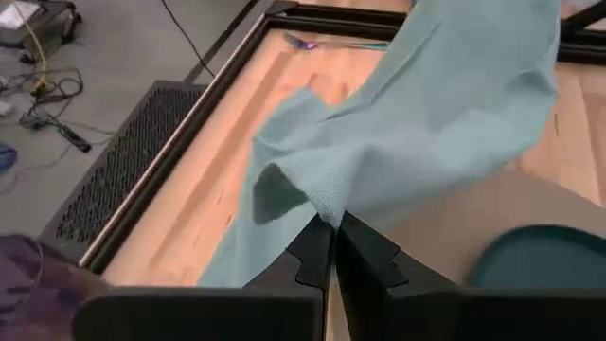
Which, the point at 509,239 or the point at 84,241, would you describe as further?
the point at 84,241

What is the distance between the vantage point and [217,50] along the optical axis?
2.052 metres

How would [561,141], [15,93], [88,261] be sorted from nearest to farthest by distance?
[88,261], [561,141], [15,93]

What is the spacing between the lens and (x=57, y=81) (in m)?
2.027

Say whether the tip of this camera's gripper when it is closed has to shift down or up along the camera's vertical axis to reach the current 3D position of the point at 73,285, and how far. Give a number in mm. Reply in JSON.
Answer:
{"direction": "down", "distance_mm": 81}

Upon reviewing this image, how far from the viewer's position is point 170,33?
87.75 inches

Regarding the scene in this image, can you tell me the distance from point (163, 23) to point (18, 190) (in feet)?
4.945

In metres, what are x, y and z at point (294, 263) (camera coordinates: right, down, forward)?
(-0.002, 0.020, 0.067)

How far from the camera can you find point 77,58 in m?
2.164

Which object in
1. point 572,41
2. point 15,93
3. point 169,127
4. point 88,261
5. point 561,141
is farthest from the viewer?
point 15,93

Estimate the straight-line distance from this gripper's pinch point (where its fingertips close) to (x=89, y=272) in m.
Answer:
0.312

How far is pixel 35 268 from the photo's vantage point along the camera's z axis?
0.858ft

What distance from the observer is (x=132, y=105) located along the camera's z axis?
5.996 ft

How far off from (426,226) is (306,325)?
0.392 metres

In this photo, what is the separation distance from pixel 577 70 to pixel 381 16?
0.360 m

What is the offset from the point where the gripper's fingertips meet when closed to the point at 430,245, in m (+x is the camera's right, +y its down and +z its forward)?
(0.144, 0.070, 0.269)

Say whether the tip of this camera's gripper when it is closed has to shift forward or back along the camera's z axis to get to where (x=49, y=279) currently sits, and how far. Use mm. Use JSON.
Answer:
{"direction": "forward", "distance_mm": 134}

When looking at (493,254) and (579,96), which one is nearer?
(493,254)

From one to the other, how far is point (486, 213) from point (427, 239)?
87 mm

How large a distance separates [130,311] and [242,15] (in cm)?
257.4

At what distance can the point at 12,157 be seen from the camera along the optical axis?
167.6 cm

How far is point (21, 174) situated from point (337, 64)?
1882 millimetres

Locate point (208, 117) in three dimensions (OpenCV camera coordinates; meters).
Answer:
(-0.170, -0.098, 0.538)

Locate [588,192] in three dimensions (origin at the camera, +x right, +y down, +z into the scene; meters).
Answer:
(0.370, 0.025, 0.397)

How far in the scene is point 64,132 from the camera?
172.6cm

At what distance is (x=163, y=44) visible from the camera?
7.088ft

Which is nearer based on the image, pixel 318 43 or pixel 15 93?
pixel 318 43
